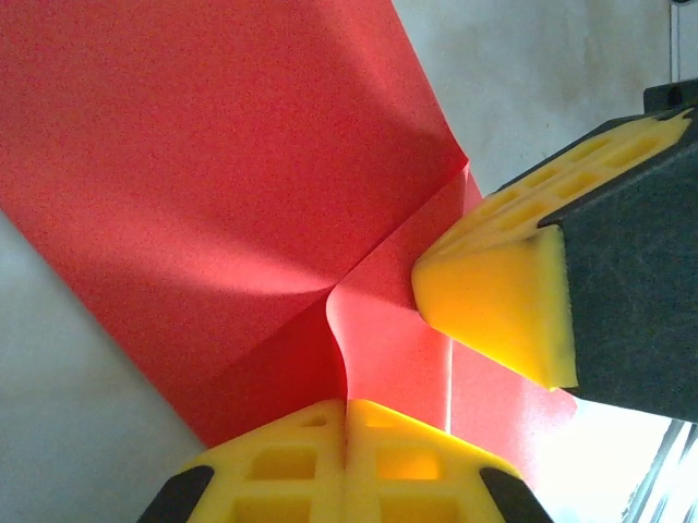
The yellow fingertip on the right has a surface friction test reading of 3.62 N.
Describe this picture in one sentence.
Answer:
Yellow gripper fingers, some at the bottom edge and another with a black mount at the right, are around a creased piece of red paper on a pale surface.
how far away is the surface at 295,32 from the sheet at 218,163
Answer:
approx 3.6 centimetres
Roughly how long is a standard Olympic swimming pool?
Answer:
50 metres
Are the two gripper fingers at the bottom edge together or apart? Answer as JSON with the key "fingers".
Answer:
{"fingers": "together"}
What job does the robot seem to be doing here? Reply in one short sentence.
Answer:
It seems to be folding a sheet of red paper.
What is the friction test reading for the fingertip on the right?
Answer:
3.62 N
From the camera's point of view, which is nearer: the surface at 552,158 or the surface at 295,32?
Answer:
The surface at 295,32 is closer.
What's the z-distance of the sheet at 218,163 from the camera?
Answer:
Depth: 8.3 centimetres.
